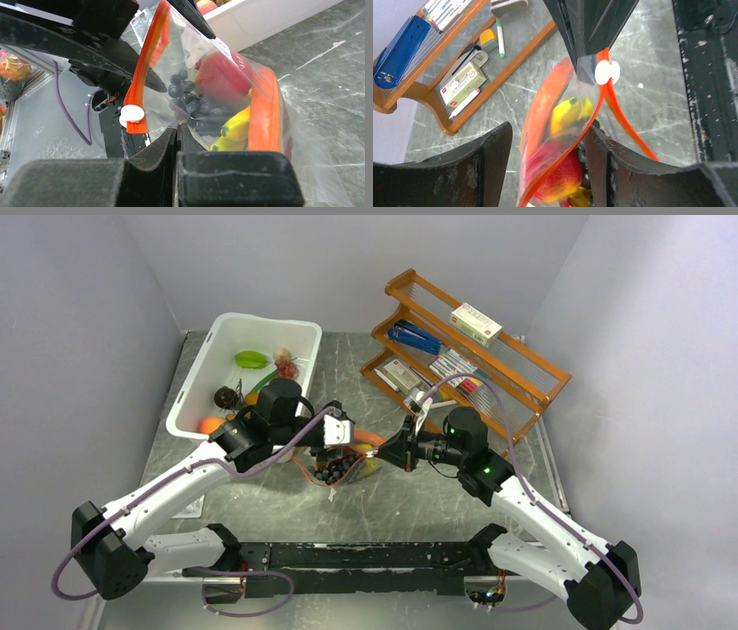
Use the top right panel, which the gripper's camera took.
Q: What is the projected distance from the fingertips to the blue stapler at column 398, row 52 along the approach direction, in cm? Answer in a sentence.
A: In the pointing direction, the distance still to close between the jaws and the blue stapler at column 398, row 52 is 22.4 cm.
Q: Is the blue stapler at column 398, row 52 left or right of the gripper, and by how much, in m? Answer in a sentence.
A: Compared with the fingertips, the blue stapler at column 398, row 52 sits off to the side by 0.303 m left.
